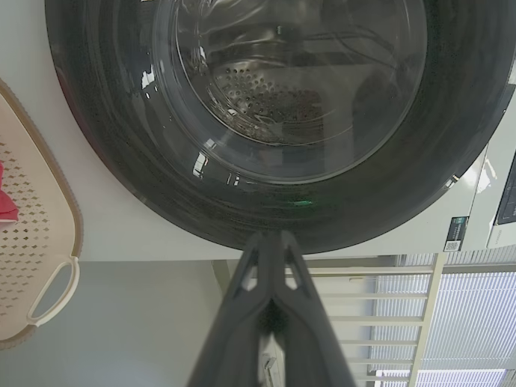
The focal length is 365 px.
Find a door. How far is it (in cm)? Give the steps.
Position in the image: (464, 106)
Opposite edges: (63, 86), (506, 86)
Apparent span = 506 - 63 = 443 px
True span ≈ 49.1 cm
Distance from the camera = focal length × true span / apparent span = 365 × 49.1 / 443 = 40.5 cm
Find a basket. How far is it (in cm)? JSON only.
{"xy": [38, 143], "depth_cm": 49.2}
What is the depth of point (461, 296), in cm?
187.0
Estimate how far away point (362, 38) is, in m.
0.424
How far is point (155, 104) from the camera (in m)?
0.453
